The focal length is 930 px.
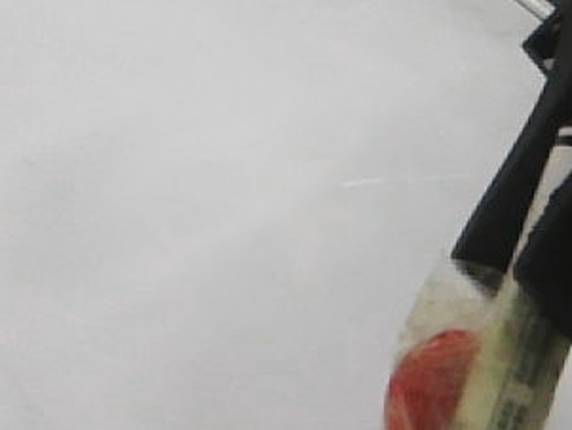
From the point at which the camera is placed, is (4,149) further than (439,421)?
Yes

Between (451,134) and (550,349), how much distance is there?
26.6 centimetres

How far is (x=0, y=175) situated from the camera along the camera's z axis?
286mm

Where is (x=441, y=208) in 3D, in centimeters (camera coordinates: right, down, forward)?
(6.3, -0.3, 37.9)

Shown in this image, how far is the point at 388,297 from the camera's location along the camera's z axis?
32.6cm

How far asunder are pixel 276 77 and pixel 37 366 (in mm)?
184

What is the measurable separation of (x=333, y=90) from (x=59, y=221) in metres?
0.159

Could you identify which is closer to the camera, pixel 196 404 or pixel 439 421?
pixel 439 421

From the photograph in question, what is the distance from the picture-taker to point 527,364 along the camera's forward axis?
0.531 ft

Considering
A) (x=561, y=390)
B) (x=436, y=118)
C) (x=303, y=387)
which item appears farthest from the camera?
(x=436, y=118)

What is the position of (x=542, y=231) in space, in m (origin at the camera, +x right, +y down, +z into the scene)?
(0.043, 0.003, 0.157)

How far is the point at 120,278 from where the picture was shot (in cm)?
27.9

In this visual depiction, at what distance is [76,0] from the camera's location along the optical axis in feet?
1.196

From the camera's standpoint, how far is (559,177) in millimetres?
168

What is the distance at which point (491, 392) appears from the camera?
16.3 cm

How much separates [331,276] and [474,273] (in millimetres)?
138

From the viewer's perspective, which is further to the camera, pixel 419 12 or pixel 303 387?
pixel 419 12

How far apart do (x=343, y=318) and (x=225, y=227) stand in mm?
50

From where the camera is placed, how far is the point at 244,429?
261 millimetres

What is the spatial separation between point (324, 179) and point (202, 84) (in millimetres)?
60

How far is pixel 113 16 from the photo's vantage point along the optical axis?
36.8 centimetres

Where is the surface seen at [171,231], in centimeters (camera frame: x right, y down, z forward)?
(-3.7, 0.5, 30.2)

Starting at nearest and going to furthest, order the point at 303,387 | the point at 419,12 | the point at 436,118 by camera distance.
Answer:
the point at 303,387 < the point at 436,118 < the point at 419,12
